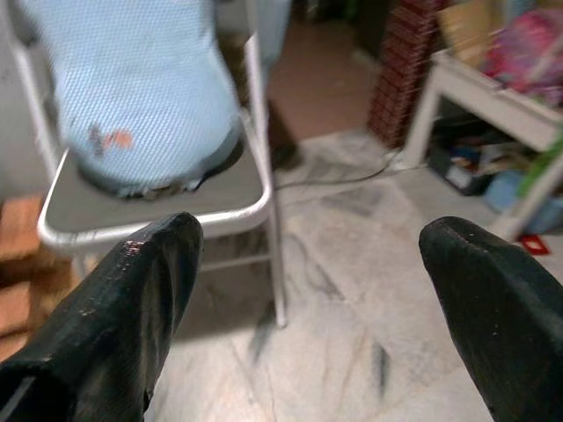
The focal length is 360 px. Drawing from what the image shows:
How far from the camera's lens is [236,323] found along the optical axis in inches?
34.80

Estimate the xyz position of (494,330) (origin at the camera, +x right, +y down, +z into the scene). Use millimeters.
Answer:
(43, 24, 70)

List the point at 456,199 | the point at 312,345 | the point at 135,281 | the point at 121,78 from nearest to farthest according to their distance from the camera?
the point at 135,281 < the point at 121,78 < the point at 312,345 < the point at 456,199

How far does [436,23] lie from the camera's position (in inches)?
42.35

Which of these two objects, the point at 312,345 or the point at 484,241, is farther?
the point at 312,345

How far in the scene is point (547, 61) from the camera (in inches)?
33.90

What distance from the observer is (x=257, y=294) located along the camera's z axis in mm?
939

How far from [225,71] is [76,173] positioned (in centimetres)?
34.3

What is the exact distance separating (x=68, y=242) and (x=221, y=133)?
0.313 metres

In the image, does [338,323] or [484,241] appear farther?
[338,323]

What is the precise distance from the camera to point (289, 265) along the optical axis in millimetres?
1010

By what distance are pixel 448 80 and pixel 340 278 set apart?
688mm

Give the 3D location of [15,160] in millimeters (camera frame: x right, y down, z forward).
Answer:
(-675, -120, 890)

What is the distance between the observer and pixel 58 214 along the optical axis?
23.85 inches

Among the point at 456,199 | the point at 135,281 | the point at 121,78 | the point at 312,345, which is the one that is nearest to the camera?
the point at 135,281

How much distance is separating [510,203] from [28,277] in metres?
1.389

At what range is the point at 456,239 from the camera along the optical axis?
8.4 centimetres

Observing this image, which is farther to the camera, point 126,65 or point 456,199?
point 456,199

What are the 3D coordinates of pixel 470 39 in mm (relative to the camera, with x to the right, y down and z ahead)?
(574, -514, 1068)

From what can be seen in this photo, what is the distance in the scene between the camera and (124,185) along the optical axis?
1.989 ft

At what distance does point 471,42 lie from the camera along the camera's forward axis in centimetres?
106.7

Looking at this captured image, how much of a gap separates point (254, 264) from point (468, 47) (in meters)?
0.912

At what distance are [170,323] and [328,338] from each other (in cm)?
84.6
